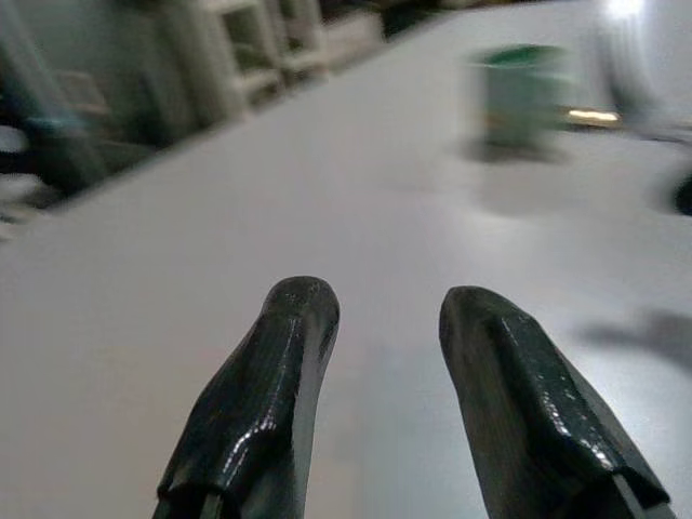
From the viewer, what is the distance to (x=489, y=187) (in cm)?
37.8

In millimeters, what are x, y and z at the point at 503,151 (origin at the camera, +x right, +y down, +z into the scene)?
(150, -106, 426)

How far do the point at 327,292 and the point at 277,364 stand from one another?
0.04 m

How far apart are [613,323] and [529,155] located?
0.748ft

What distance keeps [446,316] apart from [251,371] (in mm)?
54

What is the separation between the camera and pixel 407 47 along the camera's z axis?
91.7 cm

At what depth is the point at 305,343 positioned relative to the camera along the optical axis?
73mm

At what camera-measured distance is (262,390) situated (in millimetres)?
62

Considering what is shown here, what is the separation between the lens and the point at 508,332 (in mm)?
72

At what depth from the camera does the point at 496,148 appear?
0.43 metres

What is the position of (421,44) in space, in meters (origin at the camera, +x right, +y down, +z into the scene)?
(0.148, -0.451, 0.904)

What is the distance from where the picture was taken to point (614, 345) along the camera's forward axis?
0.22 meters

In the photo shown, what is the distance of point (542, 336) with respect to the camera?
0.235ft

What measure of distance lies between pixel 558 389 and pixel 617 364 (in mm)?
181

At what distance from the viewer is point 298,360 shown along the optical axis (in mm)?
68

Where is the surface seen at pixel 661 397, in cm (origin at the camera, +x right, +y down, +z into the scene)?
(13.8, 6.1, 19.2)

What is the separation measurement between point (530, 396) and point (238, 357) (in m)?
0.04

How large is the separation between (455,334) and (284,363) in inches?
1.70
